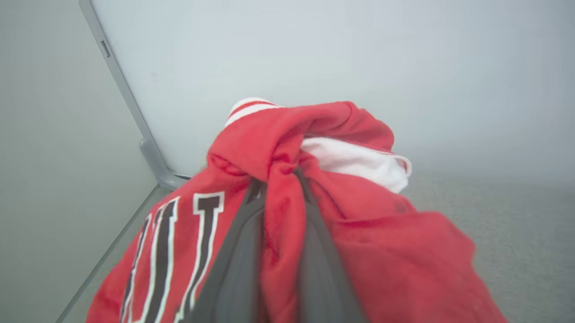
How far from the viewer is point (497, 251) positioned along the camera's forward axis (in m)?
0.264

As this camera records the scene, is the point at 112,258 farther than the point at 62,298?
Yes

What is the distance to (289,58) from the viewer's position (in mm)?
458

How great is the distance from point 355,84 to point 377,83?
43mm

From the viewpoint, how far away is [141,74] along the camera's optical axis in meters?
0.581

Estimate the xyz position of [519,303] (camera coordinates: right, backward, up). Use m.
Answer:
(0.253, -0.215, -0.163)

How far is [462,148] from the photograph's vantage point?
0.472 meters

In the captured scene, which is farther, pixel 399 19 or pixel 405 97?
pixel 405 97

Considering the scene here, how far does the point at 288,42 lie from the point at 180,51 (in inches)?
10.38

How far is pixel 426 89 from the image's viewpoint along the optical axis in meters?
0.422

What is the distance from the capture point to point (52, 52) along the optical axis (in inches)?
15.85

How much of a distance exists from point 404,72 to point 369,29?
4.18 inches

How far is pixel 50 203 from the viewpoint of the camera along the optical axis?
0.441m

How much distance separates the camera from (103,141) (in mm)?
539

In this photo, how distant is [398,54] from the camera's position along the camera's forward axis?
0.402 meters

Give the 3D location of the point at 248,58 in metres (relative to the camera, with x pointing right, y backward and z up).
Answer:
(-0.082, -0.481, 0.210)

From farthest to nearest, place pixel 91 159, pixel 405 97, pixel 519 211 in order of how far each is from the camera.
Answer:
pixel 91 159, pixel 405 97, pixel 519 211

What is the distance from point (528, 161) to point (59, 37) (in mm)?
1013

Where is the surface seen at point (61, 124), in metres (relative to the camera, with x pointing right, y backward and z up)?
(-0.471, -0.441, 0.061)

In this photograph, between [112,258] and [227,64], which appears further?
[112,258]

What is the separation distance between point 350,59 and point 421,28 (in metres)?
0.128

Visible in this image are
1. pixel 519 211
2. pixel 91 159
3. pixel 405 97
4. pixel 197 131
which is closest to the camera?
pixel 519 211

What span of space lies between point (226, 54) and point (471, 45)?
0.472 meters
